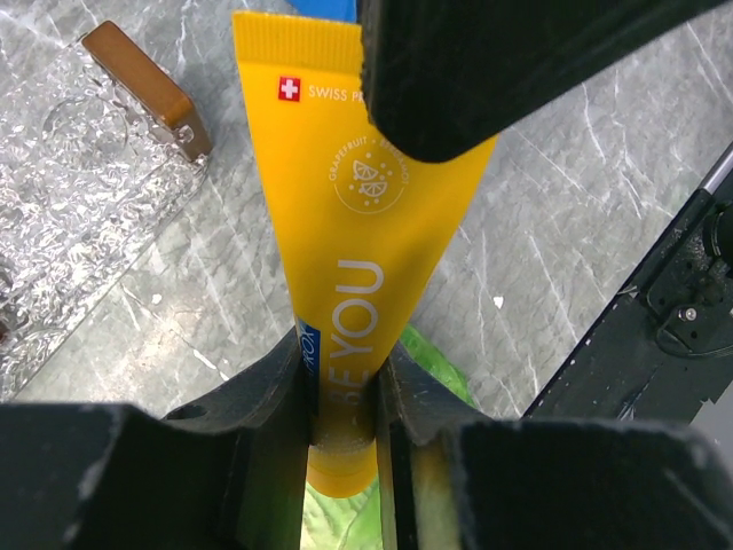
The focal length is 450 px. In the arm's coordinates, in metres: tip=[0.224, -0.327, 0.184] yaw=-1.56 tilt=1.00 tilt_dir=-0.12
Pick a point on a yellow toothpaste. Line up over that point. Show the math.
Yellow toothpaste: pixel (355, 230)
Where the gripper would land: (347, 331)
Error right in the image: about -0.010 m
Error up in the image: about 0.020 m
Image right, in the arm's axes = (cos(yaw), sin(yaw)) = (cos(-1.56), sin(-1.56)) = (0.011, -1.000)
Image up, in the arm's axes = (-sin(yaw), cos(yaw)) = (1.000, 0.011)
Move = error right * image right + error up * image up = -0.010 * (0.011, -1.000) + 0.020 * (1.000, 0.011) = (0.020, 0.010) m
Target = tip + move = (0.224, -0.327) + (0.020, 0.010) = (0.244, -0.317) m
Distance to move = sqrt(0.020^2 + 0.010^2) = 0.022 m
Already lined up (within 0.02 m)? 0.022 >= 0.02, so no
